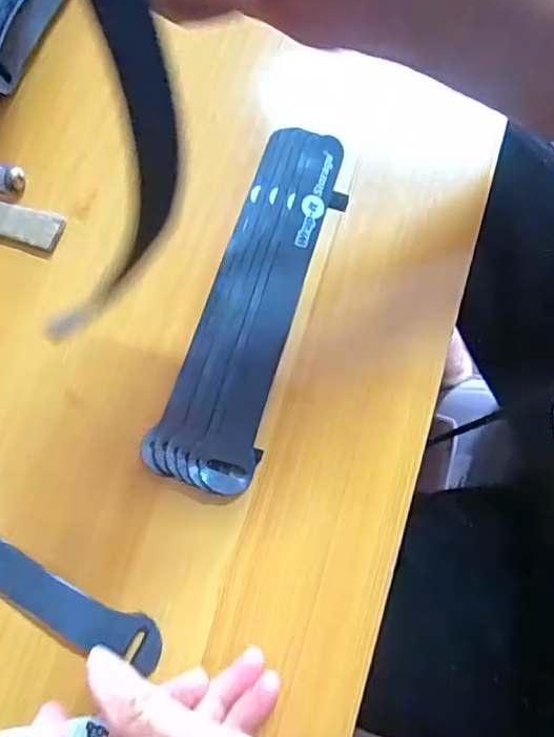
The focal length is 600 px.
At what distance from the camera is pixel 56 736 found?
0.261m

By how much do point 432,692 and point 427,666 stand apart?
1.6cm

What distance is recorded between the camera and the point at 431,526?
482 millimetres

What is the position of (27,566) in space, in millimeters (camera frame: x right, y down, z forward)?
(-123, 96, 298)

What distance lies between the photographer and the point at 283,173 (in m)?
0.323

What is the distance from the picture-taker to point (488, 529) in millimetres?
473

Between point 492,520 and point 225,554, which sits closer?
point 225,554

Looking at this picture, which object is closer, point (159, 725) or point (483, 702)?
point (159, 725)

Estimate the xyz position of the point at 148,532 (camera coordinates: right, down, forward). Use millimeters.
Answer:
(-65, 82, 307)

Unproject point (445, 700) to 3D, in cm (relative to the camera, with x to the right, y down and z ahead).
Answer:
(11.5, 22.7, 44.0)

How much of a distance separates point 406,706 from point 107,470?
286 mm

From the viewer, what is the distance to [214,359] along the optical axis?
0.316 m

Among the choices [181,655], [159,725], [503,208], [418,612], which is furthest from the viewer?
[418,612]

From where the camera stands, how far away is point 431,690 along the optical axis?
0.443 m

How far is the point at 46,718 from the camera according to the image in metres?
0.267

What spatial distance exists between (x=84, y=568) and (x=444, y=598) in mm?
279

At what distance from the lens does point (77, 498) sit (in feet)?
1.008

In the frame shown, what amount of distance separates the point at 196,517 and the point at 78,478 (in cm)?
6.4

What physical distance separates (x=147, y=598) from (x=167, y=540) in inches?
1.10

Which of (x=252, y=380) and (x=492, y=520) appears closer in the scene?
(x=252, y=380)

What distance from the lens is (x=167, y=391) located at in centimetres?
31.7

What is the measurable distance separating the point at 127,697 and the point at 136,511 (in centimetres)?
8.6

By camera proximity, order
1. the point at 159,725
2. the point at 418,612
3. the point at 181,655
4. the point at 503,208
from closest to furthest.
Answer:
the point at 159,725, the point at 181,655, the point at 503,208, the point at 418,612
